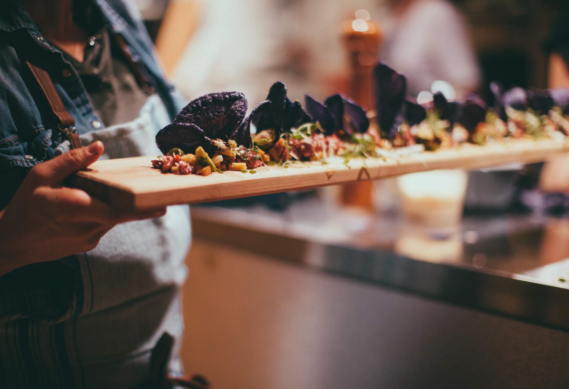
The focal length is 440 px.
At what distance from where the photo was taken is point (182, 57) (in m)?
2.17

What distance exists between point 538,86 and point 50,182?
273cm

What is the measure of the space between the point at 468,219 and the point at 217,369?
35.7 inches

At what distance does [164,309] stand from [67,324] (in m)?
0.19

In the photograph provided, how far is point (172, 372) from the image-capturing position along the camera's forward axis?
0.93m

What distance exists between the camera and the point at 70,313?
68 cm

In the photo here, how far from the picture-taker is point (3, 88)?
623 millimetres

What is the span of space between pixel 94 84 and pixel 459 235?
0.94 metres

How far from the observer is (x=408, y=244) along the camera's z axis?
1.08m

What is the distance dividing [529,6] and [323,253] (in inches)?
87.2

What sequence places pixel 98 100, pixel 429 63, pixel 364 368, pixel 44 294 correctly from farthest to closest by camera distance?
pixel 429 63, pixel 364 368, pixel 98 100, pixel 44 294

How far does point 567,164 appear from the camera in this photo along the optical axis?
1.36 metres

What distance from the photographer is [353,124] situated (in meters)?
0.82

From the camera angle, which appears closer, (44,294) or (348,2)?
(44,294)

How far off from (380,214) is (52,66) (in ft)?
3.30

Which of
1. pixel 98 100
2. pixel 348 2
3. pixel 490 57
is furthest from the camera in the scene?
pixel 348 2

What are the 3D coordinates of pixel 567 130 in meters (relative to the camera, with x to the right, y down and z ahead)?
(0.72, -0.16, 1.12)

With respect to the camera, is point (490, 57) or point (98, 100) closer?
point (98, 100)

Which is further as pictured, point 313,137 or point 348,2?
point 348,2

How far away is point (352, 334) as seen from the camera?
1.08 metres

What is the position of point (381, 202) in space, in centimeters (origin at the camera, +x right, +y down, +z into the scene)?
(34, 3, 154)

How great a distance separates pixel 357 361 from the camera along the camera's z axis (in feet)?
3.48

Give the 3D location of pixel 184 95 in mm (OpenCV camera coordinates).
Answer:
(-483, -475, 2111)
